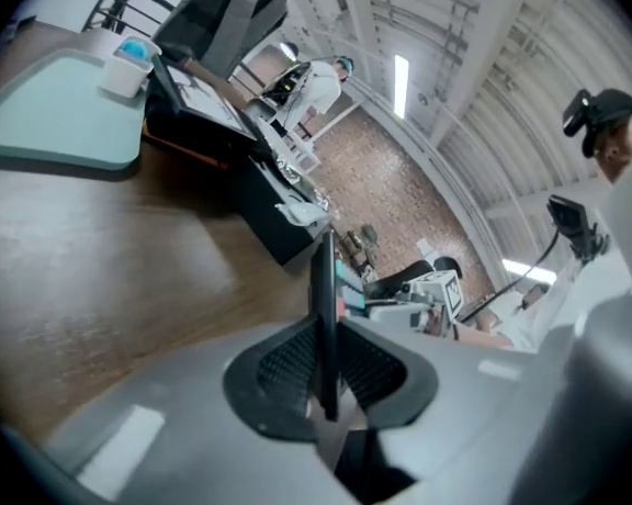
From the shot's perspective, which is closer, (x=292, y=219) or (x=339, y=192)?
(x=292, y=219)

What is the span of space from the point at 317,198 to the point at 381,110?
409.7 cm

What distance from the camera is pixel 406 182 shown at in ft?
9.66

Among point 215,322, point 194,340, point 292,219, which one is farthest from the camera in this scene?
point 292,219

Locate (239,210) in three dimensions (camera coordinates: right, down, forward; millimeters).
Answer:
(-136, -73, 274)

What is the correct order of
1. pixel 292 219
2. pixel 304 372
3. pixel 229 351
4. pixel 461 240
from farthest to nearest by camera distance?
1. pixel 461 240
2. pixel 292 219
3. pixel 304 372
4. pixel 229 351

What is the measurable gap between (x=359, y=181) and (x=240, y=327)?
3.64 meters

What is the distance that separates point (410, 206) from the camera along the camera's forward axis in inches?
117.63

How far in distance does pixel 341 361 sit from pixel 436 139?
11.033 feet

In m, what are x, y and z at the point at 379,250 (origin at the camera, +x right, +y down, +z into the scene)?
(1.315, -0.022, 3.318)

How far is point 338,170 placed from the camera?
3.40 meters

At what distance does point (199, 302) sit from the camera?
151 mm

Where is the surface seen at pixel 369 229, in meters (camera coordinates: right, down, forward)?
(1.070, -0.444, 3.197)

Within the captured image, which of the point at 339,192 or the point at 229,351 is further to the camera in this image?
the point at 339,192

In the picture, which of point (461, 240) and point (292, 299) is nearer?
point (292, 299)

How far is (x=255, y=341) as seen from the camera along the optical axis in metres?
0.07

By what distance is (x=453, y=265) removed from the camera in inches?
39.17

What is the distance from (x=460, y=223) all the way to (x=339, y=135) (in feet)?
10.74

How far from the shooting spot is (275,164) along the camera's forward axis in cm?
29.3

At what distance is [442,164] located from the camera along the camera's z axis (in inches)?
92.76

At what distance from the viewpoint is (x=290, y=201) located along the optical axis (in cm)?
28.1

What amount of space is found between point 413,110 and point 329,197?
2.57m

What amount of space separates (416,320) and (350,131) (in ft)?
13.61
